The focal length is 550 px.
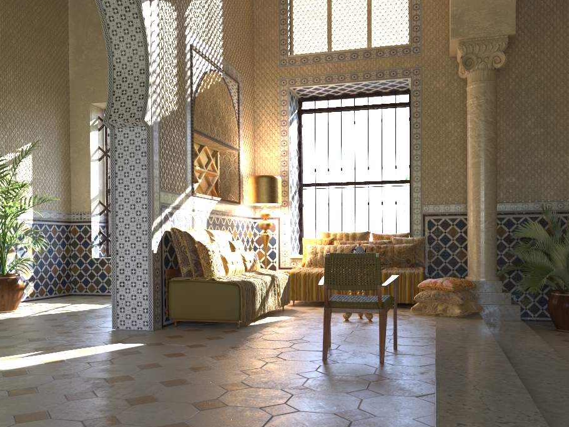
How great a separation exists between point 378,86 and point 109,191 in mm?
7539

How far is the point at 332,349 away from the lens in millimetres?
6736

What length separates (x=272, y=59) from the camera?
13.4 m

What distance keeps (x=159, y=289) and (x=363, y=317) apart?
3578 millimetres

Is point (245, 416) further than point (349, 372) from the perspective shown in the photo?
No

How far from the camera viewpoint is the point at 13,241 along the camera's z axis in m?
11.4

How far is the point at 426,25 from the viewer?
12.4m

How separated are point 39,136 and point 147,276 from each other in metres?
7.07

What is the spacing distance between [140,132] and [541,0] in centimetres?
887

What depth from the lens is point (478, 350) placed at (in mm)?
6603

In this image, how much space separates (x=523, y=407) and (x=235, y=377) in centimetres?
263

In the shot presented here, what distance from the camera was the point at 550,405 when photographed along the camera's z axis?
16.1 feet

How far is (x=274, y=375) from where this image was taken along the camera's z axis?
5.42 meters

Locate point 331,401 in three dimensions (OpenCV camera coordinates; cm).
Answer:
(39, 156, 449)

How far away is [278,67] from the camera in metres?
13.3

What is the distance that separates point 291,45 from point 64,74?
5976mm

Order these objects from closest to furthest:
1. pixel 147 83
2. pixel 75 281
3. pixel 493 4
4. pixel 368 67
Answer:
pixel 147 83 → pixel 493 4 → pixel 368 67 → pixel 75 281

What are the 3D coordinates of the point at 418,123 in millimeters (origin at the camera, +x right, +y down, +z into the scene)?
(2977, -1985, 12360)

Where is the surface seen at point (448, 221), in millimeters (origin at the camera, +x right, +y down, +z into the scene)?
(3590, 180, 12079)

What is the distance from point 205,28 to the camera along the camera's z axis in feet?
35.1

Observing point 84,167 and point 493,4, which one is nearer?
point 493,4

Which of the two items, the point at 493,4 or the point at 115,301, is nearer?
the point at 115,301

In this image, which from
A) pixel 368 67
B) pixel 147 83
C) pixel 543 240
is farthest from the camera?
pixel 368 67
